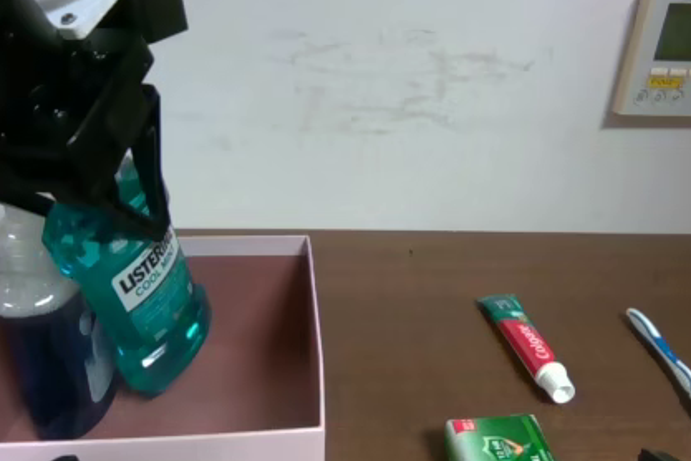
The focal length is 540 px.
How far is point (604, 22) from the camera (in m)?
0.544
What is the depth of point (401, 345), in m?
0.431
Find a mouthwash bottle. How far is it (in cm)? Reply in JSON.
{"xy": [128, 271], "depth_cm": 27.8}
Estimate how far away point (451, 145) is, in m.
0.594
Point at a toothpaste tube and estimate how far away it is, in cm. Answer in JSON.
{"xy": [504, 309], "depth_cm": 45.9}
